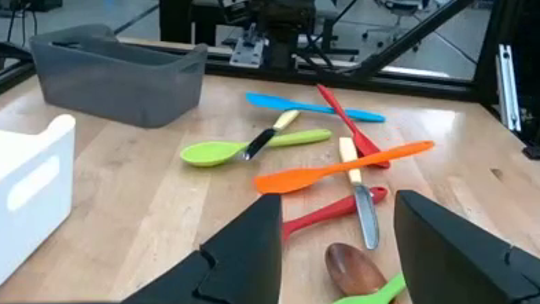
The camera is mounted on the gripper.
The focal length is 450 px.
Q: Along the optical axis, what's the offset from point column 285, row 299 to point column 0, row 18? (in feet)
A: Approximately 13.2 ft
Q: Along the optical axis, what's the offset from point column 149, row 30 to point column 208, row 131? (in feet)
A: Approximately -11.3 ft
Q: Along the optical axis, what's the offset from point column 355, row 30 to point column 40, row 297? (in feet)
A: Approximately -13.7 ft
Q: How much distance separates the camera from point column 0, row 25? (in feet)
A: Approximately 13.7 ft
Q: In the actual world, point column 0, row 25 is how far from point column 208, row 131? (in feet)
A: Approximately 14.8 ft
